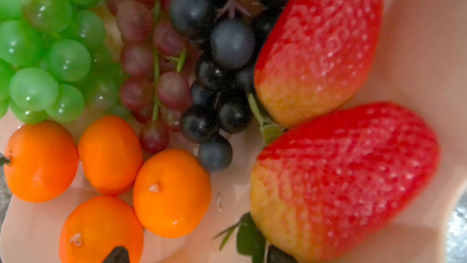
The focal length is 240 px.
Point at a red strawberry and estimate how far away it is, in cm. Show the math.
Pixel: (317, 55)
Opposite edges: (284, 8), (372, 59)
Apparent size = sqrt((372 - 284)**2 + (59 - 8)**2) = 102 px
Real size ~ 3.2 cm
Distance = focal length * real size / apparent size = 240 * 3.2 / 102 = 7.5 cm
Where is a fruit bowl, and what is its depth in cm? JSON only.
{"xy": [462, 61], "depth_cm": 6.6}
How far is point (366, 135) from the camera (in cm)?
7.4
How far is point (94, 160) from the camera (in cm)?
13.1
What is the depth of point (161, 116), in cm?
14.5
